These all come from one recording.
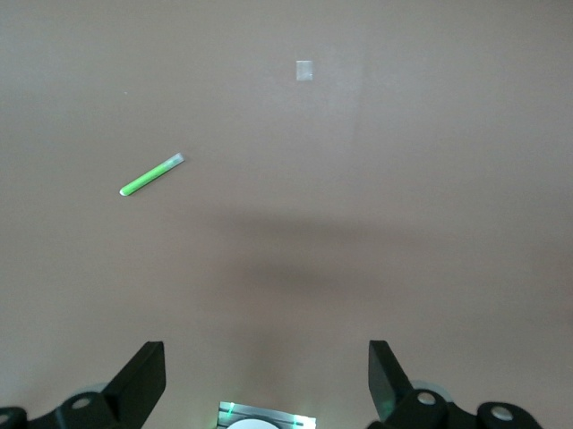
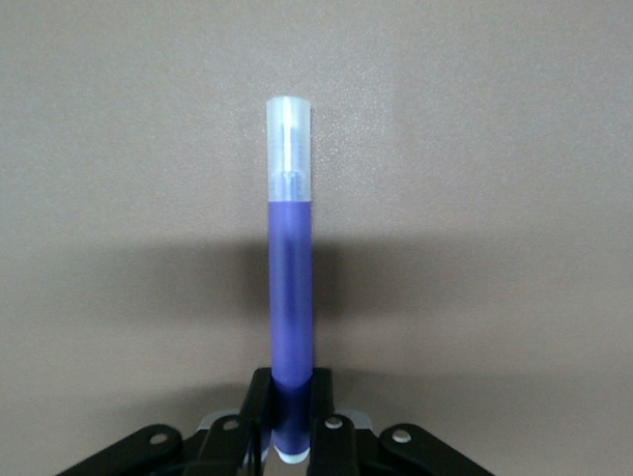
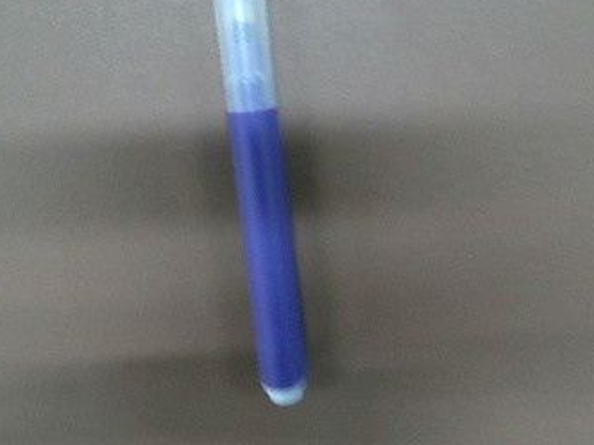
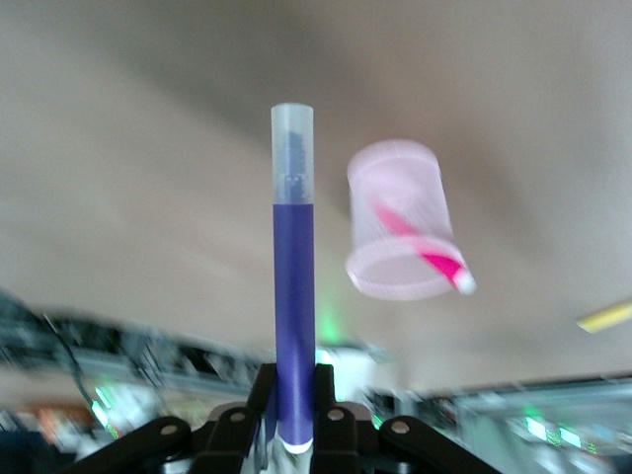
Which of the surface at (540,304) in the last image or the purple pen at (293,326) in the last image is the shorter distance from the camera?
the purple pen at (293,326) in the last image
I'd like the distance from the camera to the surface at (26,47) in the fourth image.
24.2 cm
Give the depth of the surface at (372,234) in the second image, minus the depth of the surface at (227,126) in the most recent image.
-15.4 cm
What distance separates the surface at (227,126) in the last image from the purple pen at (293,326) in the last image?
21.0 cm
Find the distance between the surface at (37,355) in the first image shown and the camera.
72.7 cm
